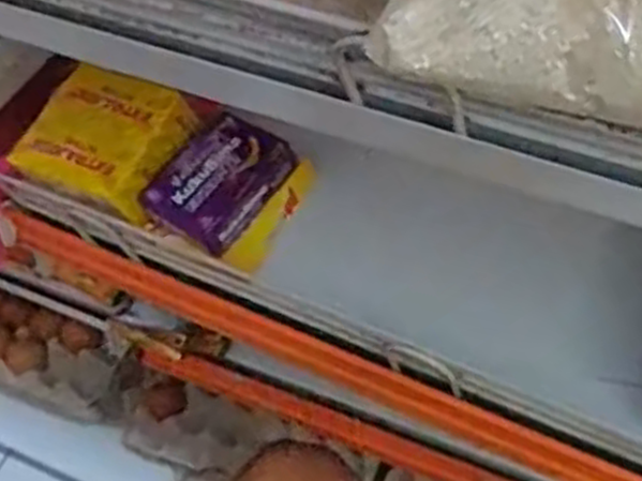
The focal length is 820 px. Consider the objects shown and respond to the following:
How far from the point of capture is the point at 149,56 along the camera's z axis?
0.337m

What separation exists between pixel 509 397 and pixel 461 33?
0.310 metres

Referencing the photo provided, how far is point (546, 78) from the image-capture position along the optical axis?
0.205 m

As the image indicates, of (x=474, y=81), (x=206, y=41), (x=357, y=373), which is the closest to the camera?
(x=474, y=81)

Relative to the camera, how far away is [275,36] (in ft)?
0.925

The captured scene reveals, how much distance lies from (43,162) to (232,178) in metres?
0.121

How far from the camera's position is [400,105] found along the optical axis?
291 mm

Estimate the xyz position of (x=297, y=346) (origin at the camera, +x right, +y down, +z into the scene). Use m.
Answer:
(-0.014, 0.069, 0.552)

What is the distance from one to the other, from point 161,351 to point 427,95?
1.616 feet

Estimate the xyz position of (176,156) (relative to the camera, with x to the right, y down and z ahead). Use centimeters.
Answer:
(-9.5, -5.7, 56.2)

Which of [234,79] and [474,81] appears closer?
[474,81]

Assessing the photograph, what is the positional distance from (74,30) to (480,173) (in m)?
0.297

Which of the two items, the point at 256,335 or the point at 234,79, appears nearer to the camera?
the point at 234,79

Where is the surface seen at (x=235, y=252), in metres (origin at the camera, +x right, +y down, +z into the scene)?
(-0.054, 0.007, 0.544)

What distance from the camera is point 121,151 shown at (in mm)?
547

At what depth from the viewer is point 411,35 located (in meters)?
0.215

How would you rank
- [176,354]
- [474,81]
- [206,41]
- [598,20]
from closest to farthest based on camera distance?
1. [598,20]
2. [474,81]
3. [206,41]
4. [176,354]

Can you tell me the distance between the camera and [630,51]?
18.9 centimetres

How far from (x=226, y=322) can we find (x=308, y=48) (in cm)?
31.7

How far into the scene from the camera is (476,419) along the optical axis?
19.54 inches

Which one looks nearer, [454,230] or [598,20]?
[598,20]

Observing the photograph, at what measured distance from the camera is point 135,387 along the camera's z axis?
1.009 meters

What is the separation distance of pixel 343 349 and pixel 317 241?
9.5 cm
